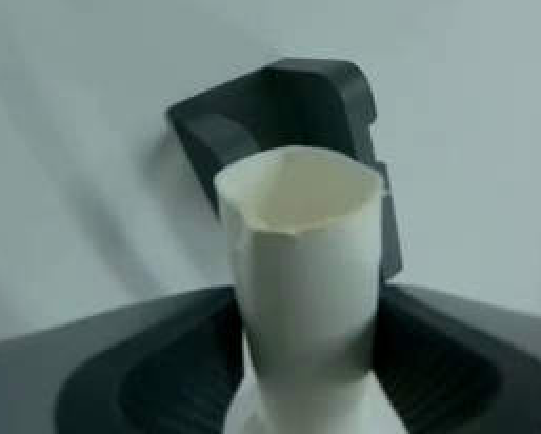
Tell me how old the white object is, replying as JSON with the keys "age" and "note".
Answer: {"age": null, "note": "The photo can't show how old it is, so I can't tell."}
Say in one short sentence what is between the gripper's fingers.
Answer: A hollow white tube is between the gripper's fingers.
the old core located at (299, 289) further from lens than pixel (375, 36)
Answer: no
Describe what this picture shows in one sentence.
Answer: A gripper with two dark, ribbed fingers holds a hollow white tube in front of a dark grey bracket-like object on a pale surface.
